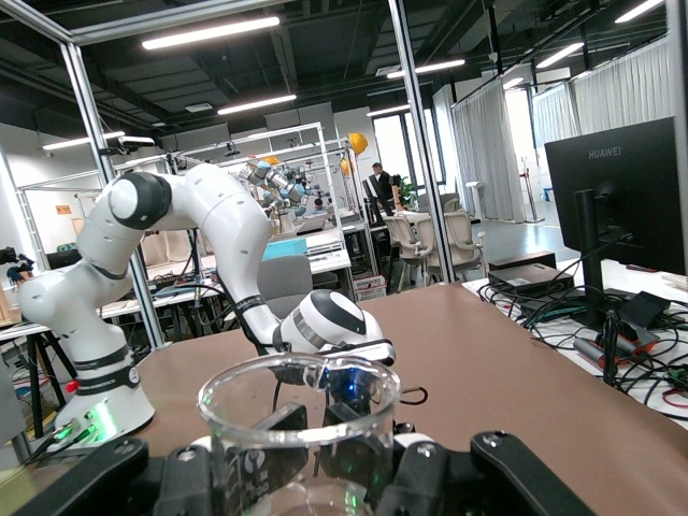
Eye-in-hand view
depth of the point at x=664, y=130
No need to be exact.
78 cm
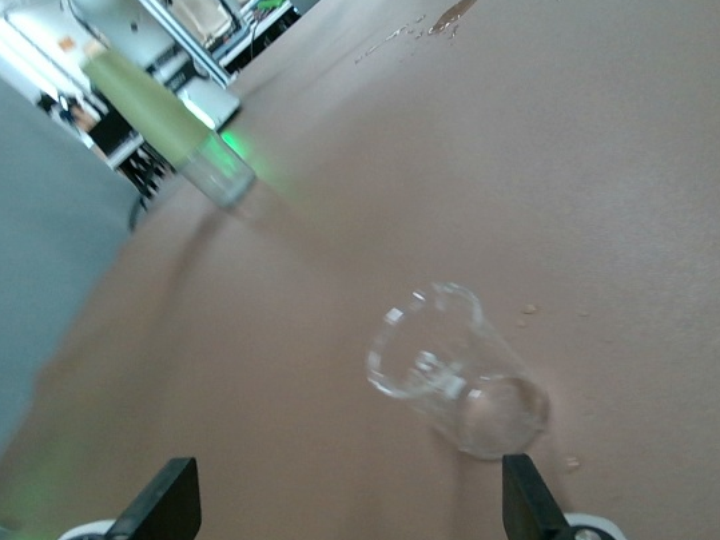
depth of the point at x=226, y=377
No need to be exact.
42 cm
